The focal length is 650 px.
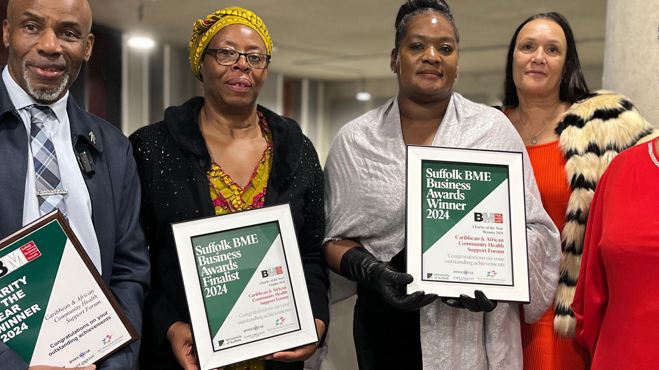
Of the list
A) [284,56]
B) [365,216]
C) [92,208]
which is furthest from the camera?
[284,56]

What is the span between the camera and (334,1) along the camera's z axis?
9.65m

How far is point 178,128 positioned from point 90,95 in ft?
33.7

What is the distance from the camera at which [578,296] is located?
1952 millimetres

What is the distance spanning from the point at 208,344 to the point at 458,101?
1.09 metres

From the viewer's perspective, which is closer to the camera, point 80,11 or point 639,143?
point 80,11

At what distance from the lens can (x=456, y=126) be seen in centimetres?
206

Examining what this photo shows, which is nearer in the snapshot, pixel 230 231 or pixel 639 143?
pixel 230 231

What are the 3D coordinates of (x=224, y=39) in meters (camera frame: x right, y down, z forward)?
(-0.31, -0.44, 1.97)

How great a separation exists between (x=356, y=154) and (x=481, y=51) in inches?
494

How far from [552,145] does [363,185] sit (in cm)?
75

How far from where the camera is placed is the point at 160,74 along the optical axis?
44.0 feet

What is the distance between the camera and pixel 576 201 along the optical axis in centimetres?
218

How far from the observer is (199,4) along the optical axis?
10011 millimetres

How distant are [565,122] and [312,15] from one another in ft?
28.7

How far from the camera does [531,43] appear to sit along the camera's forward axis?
2486 mm

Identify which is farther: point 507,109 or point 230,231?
point 507,109

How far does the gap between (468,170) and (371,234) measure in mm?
371

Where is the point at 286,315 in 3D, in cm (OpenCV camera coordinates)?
(-12, 36, 179)

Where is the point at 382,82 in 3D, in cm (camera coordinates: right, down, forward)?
(158, -307, 1947)

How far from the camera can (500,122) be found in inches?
81.4

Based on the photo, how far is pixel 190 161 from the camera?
1914 millimetres

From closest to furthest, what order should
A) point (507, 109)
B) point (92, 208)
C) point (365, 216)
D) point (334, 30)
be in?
point (92, 208) < point (365, 216) < point (507, 109) < point (334, 30)
